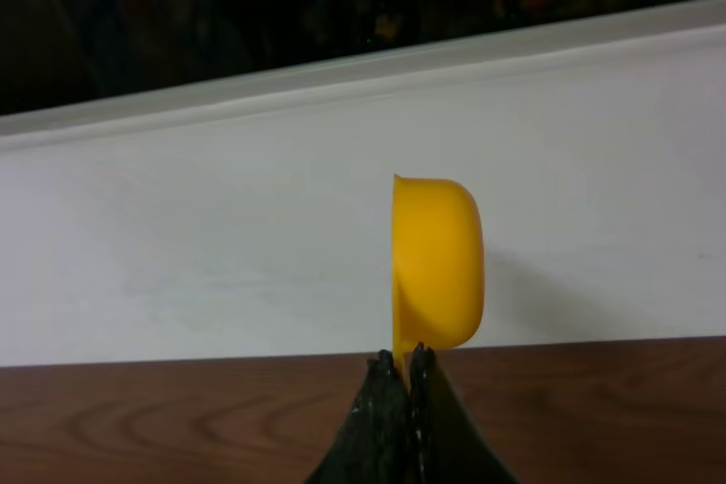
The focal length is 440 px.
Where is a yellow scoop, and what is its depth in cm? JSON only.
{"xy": [437, 235], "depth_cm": 10.3}
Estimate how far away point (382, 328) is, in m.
0.579
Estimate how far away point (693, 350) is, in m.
0.535
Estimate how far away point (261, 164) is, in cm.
45.4
